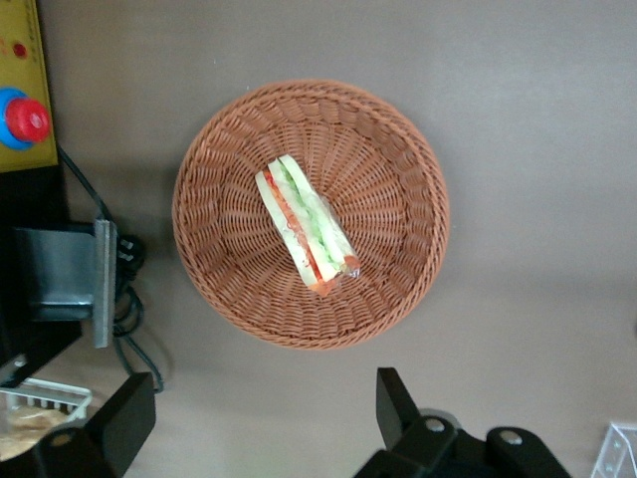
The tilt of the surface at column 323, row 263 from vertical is 58 deg.
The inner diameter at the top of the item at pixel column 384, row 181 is 28 centimetres.
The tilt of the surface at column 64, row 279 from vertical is 79 deg.
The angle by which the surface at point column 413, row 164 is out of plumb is 25 deg.
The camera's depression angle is 73 deg.
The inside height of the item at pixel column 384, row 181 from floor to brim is 4 centimetres.
